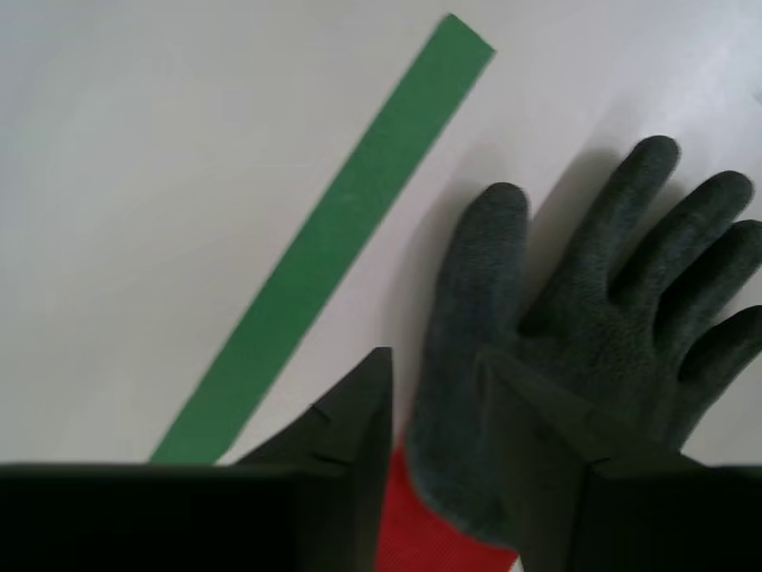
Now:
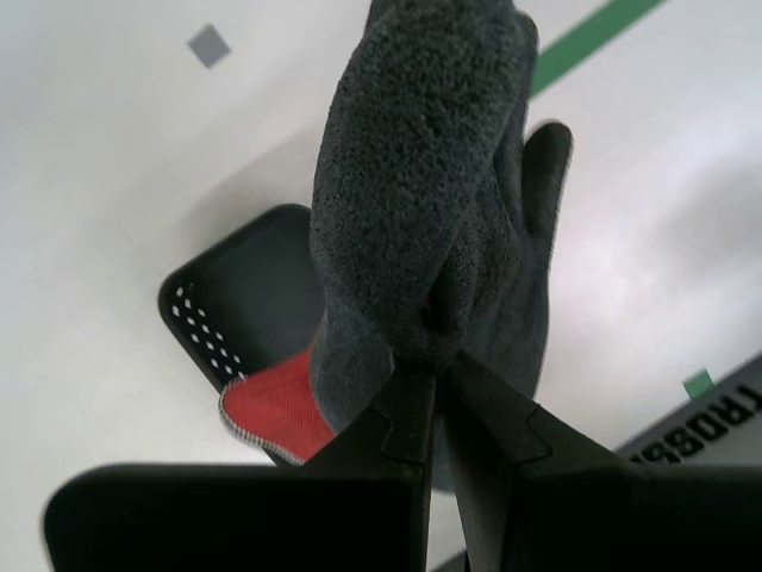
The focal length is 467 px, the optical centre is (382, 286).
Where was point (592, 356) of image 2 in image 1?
out of view
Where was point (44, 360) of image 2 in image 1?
out of view
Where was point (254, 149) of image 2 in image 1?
out of view
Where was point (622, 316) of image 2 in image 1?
out of view
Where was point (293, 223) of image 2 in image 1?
out of view
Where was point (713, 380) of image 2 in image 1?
out of view
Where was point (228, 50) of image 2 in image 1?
out of view
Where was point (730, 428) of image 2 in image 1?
out of view
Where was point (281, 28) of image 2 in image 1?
out of view
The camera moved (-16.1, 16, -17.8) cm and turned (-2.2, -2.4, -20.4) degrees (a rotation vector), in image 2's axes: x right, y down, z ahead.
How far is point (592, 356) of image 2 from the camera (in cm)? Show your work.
Match in image 1: out of view, so can't triangulate
Depth by eye ≈ 41.9 cm
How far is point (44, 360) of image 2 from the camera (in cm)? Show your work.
Match in image 1: out of view, so can't triangulate
Depth by eye ≈ 39.8 cm
